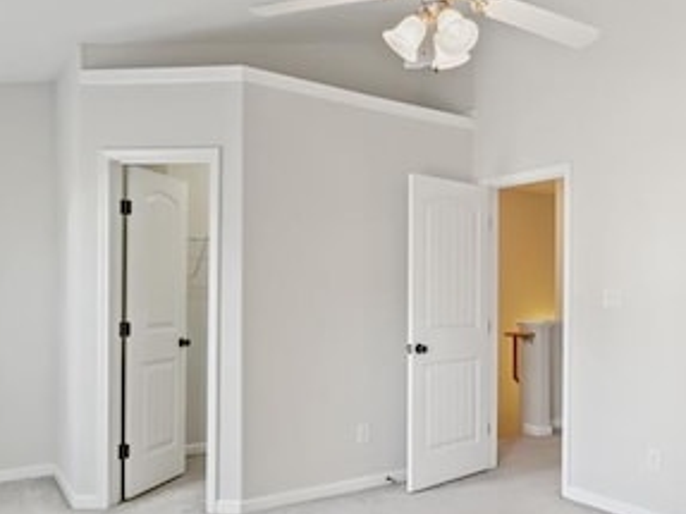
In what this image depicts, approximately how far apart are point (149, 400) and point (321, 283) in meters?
1.34

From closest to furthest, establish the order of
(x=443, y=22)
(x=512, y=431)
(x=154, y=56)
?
1. (x=443, y=22)
2. (x=154, y=56)
3. (x=512, y=431)

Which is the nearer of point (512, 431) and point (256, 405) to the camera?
point (256, 405)

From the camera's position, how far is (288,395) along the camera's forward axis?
4.56 meters

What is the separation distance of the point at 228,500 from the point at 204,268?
232cm

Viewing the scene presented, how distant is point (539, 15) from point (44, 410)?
4.43 metres

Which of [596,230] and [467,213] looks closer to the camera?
[596,230]

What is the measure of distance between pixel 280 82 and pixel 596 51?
1.83m

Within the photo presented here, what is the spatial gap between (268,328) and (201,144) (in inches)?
43.6

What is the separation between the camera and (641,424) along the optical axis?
3.89 meters

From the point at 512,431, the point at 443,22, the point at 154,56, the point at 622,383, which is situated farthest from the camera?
the point at 512,431

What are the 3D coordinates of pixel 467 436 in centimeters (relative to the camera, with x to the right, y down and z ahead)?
(84, 121, 500)

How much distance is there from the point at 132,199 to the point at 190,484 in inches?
72.5

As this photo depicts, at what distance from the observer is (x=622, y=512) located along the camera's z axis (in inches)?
156

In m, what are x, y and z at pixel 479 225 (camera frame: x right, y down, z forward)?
(0.94, -0.21, 5.12)

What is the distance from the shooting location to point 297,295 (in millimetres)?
4623

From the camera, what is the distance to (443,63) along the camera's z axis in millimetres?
2616

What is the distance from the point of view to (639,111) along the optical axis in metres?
3.96

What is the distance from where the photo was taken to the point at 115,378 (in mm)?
4753

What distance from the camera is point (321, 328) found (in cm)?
470

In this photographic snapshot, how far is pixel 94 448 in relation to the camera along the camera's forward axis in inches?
184

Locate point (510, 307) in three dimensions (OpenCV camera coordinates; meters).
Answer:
(1.60, 0.48, 7.08)

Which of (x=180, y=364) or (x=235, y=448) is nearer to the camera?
(x=235, y=448)
